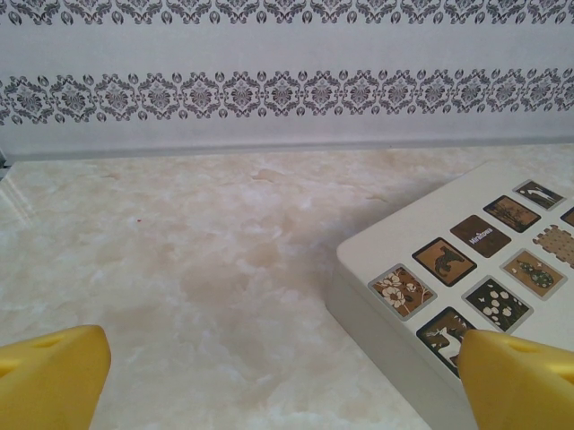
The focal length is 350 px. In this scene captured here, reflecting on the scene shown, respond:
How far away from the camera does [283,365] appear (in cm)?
31.1

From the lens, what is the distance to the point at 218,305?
0.351 m

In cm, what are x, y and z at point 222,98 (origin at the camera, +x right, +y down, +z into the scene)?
(-8.6, -17.6, 52.2)

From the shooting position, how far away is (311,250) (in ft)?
1.329

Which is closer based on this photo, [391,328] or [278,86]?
[391,328]

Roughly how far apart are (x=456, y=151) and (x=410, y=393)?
1.333 ft

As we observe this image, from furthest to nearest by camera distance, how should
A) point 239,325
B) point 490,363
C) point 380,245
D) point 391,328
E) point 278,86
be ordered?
point 278,86 > point 239,325 > point 380,245 > point 391,328 > point 490,363

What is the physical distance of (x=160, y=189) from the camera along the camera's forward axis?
1.552 feet

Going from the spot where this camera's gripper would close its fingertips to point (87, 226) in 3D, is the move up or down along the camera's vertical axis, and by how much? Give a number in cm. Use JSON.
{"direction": "up", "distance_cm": 2.4}

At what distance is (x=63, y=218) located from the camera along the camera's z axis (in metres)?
0.432

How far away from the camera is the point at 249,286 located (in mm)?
369

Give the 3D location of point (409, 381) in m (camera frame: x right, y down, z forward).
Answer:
(0.100, 0.128, 0.274)

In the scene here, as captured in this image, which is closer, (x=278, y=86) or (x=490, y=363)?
(x=490, y=363)

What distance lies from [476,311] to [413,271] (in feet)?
0.170

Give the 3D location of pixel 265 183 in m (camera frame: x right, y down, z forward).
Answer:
(-0.022, -0.048, 0.488)

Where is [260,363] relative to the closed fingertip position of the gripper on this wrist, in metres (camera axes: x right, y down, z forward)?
(-0.019, 0.094, 0.217)

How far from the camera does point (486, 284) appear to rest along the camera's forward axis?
0.898ft

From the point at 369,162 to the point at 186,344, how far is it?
14.16 inches

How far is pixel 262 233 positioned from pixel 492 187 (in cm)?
25.2

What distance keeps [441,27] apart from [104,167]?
0.513m

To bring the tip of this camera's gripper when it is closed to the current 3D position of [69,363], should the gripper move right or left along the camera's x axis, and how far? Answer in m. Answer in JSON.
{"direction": "left", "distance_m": 0.048}

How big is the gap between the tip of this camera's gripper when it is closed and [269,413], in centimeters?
22.6

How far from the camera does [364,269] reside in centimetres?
28.2

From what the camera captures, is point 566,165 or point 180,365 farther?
point 566,165

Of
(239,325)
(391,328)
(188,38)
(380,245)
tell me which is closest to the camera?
(391,328)

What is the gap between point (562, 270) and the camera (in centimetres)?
28.4

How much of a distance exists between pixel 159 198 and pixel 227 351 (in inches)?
9.16
